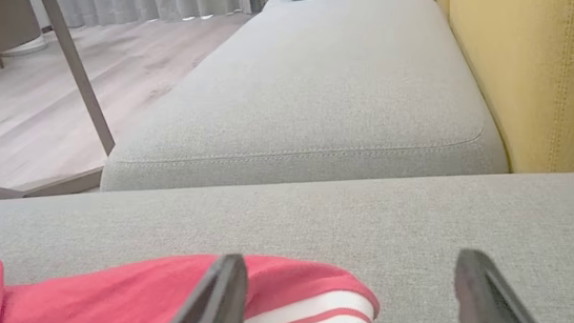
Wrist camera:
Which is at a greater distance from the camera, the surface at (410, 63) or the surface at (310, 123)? surface at (410, 63)
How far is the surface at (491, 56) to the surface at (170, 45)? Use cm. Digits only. 259.1
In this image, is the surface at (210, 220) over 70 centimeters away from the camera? No.
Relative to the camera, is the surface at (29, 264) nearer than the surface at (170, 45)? Yes.
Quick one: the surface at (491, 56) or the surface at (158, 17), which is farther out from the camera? surface at (158, 17)
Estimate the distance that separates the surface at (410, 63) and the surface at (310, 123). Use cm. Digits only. 27.4
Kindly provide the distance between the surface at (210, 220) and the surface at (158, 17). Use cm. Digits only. 388.8
